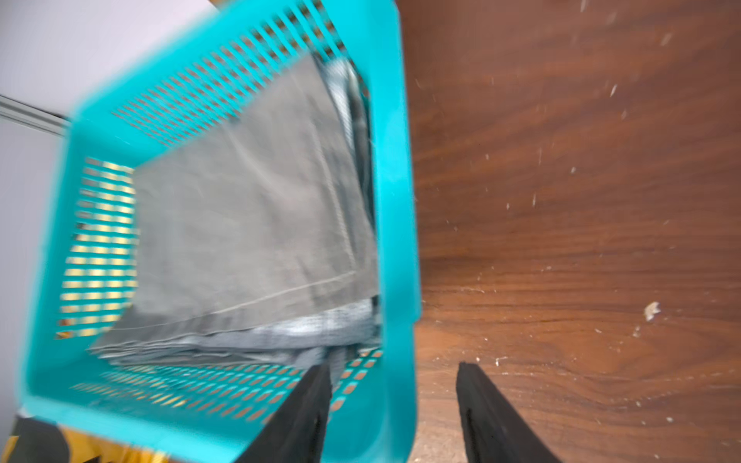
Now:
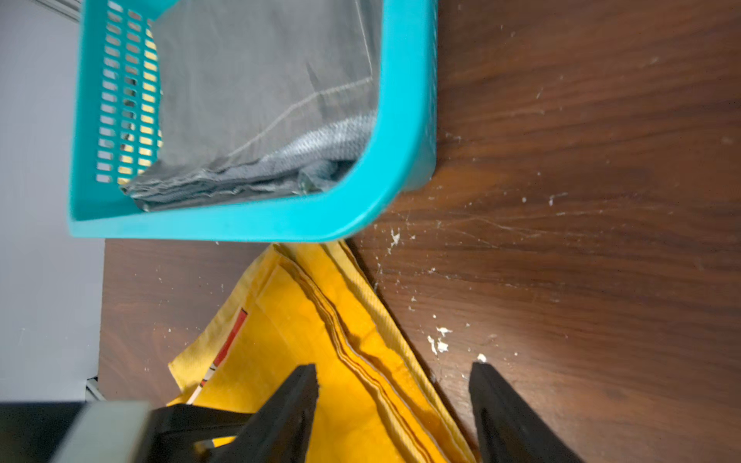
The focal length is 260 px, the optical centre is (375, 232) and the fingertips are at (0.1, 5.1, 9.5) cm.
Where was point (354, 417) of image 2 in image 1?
out of view
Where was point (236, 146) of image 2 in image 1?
[224, 306]
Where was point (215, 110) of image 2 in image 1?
[199, 264]
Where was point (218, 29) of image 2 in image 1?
[203, 191]
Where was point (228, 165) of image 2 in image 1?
[217, 329]
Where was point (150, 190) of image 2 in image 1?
[125, 350]
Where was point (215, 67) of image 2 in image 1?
[198, 222]
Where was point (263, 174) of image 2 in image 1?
[257, 347]
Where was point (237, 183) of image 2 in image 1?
[227, 350]
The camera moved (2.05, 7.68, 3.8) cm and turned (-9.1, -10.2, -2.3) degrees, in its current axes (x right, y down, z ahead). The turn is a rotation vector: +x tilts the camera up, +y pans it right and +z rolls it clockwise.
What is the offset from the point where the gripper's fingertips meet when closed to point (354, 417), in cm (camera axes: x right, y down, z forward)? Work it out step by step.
Match in image 1: out of view, so can't triangulate
Depth ≈ 18.9 cm
Right of the camera ≈ -1.6 cm
Down from the camera ≈ 12.6 cm
From the fingertips = (right, down, depth) - fingertips = (-1.6, 12.6, 18.9) - (0.1, 5.1, 9.5) = (-1.7, 7.5, 9.4) cm
Would closing now pinch that exact spot? no
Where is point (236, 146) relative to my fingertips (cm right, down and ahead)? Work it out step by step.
Match in image 1: (224, 306)
Lens distortion: small, but non-square pixels can throw off triangulation
Depth ≈ 18.8 cm
Right of the camera ≈ -10.1 cm
Down from the camera ≈ -5.8 cm
From the fingertips = (right, down, depth) - fingertips = (-10.1, -5.8, 18.8) - (0.1, 5.1, 9.5) = (-10.2, -10.9, 9.3) cm
Would closing now pinch that exact spot? no
